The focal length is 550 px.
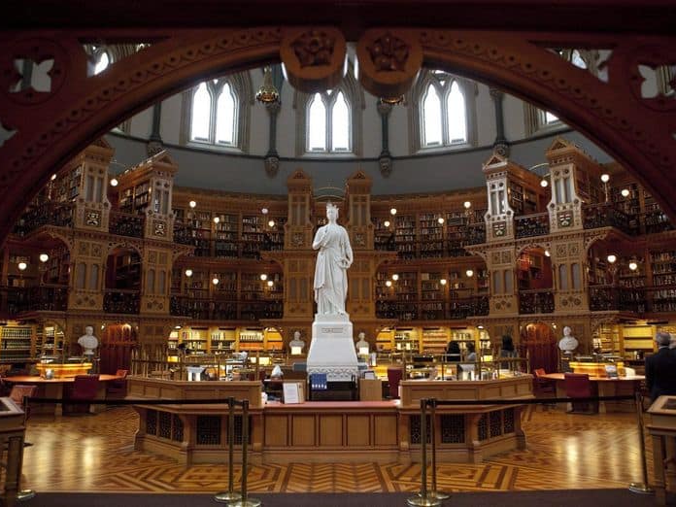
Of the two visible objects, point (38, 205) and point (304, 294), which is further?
point (304, 294)

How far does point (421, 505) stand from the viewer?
4.45m

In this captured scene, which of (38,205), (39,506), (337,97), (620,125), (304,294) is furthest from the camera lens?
(337,97)

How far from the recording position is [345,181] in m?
23.9

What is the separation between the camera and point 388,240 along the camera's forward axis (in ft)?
72.3

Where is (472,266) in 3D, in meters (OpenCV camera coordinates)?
(5.15, 0.50, 21.21)

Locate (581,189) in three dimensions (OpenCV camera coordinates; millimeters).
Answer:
(8044, -2105, 18339)

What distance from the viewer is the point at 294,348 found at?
17.4 m

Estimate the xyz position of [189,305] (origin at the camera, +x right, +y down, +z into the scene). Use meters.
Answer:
(-5.47, 1.92, 20.37)

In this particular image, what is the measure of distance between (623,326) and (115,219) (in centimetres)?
1715

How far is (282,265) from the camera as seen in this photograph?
20.7 meters

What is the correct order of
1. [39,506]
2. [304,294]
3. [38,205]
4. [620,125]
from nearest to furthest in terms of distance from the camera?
[620,125]
[39,506]
[38,205]
[304,294]

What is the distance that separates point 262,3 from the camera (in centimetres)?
263

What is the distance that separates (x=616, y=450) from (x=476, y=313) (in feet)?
38.0

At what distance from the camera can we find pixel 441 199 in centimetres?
2195

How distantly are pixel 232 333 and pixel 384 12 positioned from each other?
65.5 ft

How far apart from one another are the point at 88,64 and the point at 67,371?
11.8 meters

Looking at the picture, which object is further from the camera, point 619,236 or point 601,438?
point 619,236

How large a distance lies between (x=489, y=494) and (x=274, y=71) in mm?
22090

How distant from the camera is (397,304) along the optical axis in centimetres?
2172

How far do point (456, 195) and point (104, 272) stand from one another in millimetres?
13063

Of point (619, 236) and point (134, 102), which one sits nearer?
point (134, 102)

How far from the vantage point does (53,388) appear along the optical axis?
12.1 m
